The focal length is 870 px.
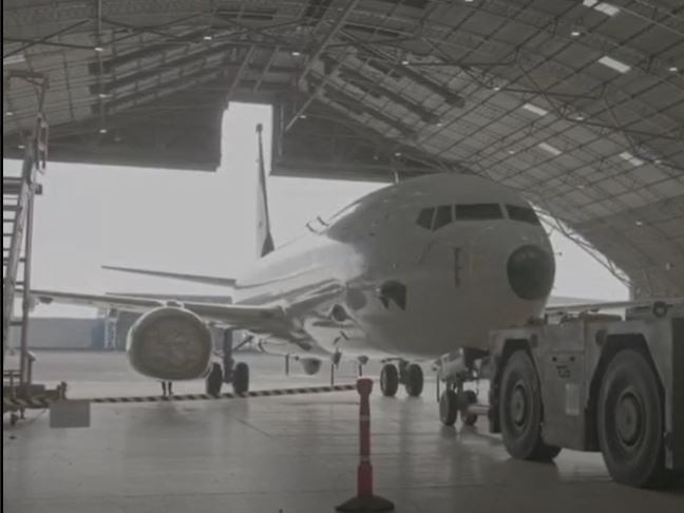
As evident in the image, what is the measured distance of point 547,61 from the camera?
1072 inches

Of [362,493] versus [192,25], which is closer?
[362,493]

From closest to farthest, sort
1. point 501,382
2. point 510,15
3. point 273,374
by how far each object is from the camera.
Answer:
point 501,382, point 510,15, point 273,374

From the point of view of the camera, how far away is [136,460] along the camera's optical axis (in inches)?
318

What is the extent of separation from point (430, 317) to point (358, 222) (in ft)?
8.37

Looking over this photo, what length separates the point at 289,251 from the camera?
689 inches

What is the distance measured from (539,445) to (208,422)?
219 inches

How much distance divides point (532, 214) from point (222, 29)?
18027mm

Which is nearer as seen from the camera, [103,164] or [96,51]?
[96,51]

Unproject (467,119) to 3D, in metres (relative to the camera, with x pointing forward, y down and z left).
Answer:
(34.22, -5.35, -4.89)

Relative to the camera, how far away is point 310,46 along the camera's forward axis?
2836 cm

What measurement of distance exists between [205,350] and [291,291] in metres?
2.50

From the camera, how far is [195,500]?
231 inches

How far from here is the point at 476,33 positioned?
26.4 metres

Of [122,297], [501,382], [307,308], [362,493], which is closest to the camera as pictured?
[362,493]

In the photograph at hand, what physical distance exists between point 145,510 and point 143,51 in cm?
2471

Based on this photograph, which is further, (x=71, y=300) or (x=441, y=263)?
(x=71, y=300)

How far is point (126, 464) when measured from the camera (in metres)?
7.73

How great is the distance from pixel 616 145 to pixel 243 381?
1909cm

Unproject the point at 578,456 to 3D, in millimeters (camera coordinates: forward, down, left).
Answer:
(8516, 1948, -2308)

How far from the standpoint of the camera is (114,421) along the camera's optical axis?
12.4 m

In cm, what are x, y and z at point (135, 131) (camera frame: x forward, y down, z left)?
(3684, -527, 869)

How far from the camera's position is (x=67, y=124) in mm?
34094
